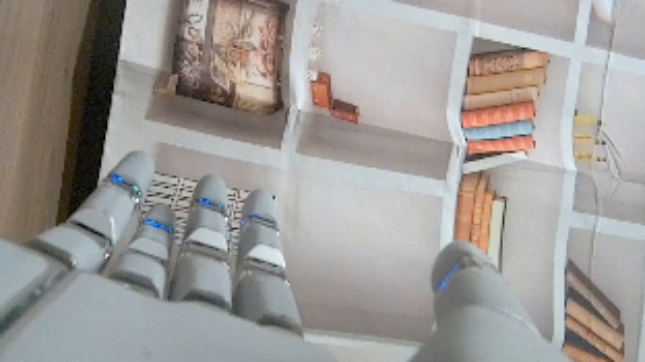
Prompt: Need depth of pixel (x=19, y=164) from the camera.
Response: 12.7 in

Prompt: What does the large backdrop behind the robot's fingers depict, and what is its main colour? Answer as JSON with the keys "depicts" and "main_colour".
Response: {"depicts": "shelves", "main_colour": "white"}

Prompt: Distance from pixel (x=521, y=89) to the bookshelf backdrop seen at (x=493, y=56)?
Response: 2.1 in

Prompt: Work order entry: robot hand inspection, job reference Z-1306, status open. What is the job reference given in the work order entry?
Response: The job reference is Z-1306.

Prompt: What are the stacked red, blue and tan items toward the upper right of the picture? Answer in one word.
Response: Books

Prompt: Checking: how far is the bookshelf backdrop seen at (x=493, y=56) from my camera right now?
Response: 23.0 in

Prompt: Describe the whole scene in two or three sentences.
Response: A grey robotic hand with blue accents on its fingers reaches in from the bottom of the picture. Behind it is what looks like a printed sheet showing white shelves with books and a few decorative items. A strip of brown, wood-like surface is visible at the left edge.

